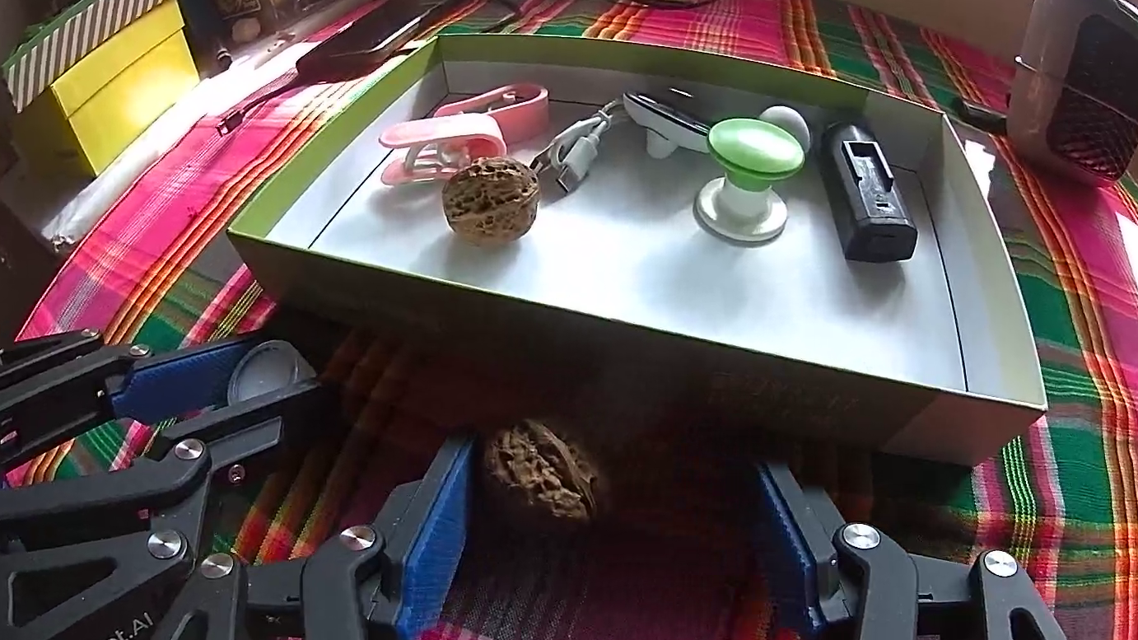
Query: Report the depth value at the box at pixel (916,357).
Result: 5.5 in
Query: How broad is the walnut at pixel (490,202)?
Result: 1.2 in
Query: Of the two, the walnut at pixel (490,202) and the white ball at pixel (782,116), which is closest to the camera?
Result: the walnut
